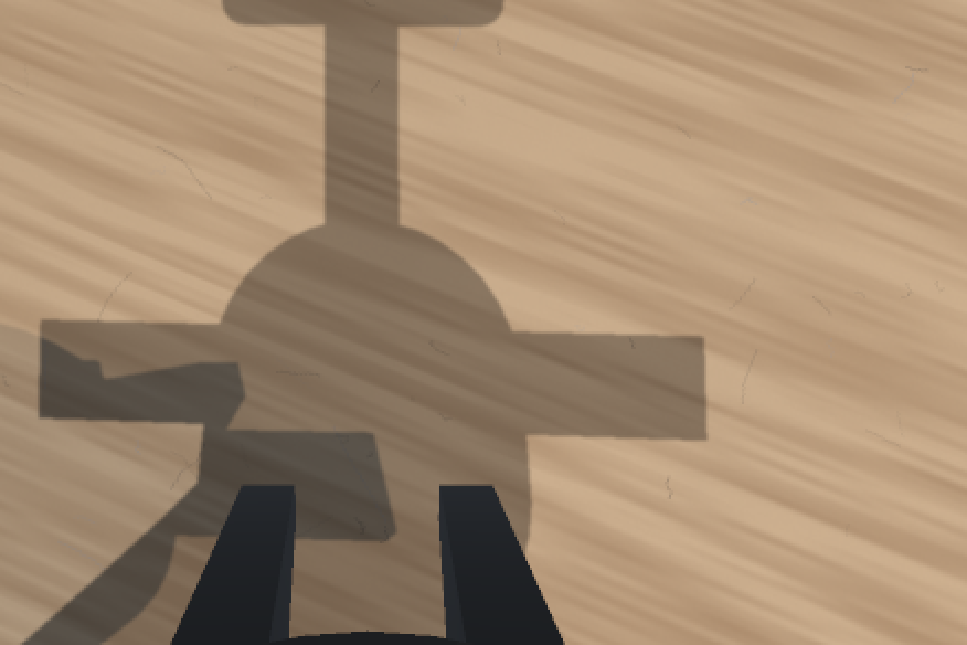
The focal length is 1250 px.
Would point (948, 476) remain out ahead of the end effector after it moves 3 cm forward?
yes
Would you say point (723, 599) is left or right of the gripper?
right
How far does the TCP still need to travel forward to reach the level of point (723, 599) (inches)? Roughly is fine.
2
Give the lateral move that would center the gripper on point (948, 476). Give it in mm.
right: 113
